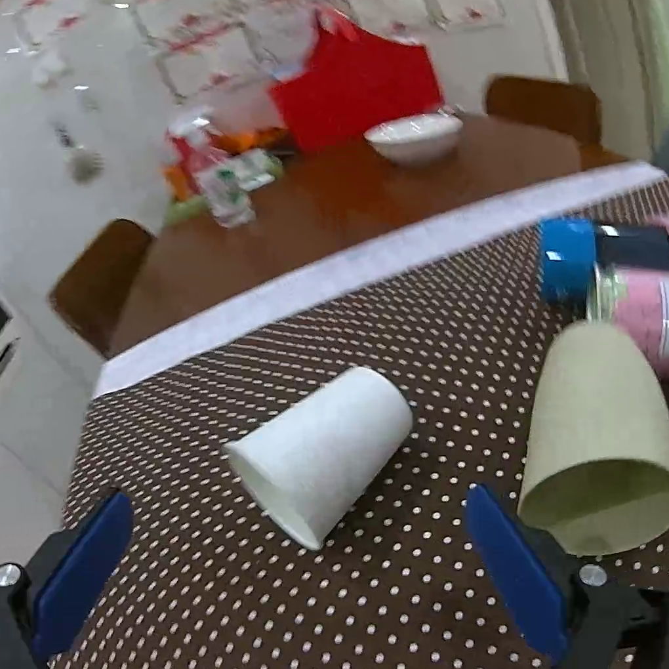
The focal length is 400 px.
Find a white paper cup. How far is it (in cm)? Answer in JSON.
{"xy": [306, 464], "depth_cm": 18.3}
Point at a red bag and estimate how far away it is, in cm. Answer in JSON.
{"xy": [357, 82], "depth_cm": 77.0}
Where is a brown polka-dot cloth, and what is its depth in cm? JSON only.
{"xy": [376, 656], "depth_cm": 15.9}
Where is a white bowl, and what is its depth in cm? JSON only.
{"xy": [412, 141], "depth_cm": 53.8}
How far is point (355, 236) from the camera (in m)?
0.465
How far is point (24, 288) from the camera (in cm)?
112.6
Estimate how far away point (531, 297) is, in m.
0.286
